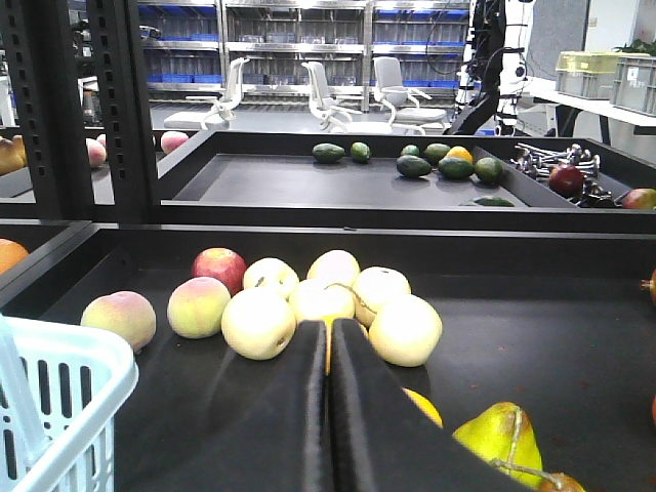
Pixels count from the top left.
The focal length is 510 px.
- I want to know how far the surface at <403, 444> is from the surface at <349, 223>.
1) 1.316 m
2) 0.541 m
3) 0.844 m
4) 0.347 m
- 3) 0.844 m
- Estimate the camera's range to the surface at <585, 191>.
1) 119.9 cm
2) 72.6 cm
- 1) 119.9 cm
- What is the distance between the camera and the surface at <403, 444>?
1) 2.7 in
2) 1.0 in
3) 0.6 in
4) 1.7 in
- 1) 2.7 in
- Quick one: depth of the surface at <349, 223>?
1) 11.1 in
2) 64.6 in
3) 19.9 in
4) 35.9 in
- 4) 35.9 in
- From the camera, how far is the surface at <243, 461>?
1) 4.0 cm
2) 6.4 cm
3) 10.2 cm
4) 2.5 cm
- 2) 6.4 cm
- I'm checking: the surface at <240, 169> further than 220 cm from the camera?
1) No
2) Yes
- 1) No
